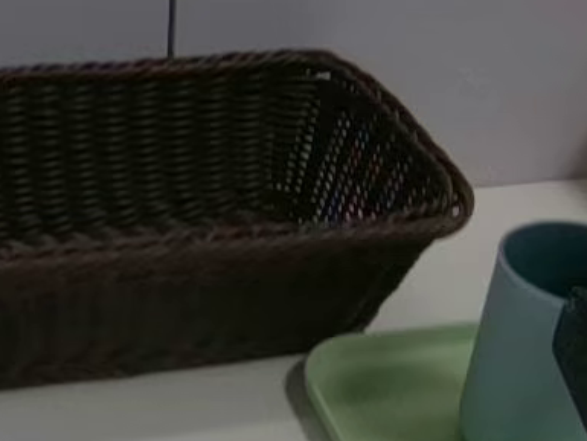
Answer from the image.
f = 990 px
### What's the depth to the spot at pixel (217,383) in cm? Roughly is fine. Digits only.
50

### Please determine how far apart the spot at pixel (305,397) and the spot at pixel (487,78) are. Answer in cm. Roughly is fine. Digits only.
27

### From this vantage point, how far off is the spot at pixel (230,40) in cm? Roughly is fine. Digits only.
60

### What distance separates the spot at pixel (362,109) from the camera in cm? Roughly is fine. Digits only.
58

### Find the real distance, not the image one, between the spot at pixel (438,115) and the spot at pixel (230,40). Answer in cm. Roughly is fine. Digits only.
15

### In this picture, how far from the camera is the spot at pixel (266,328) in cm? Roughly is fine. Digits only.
50

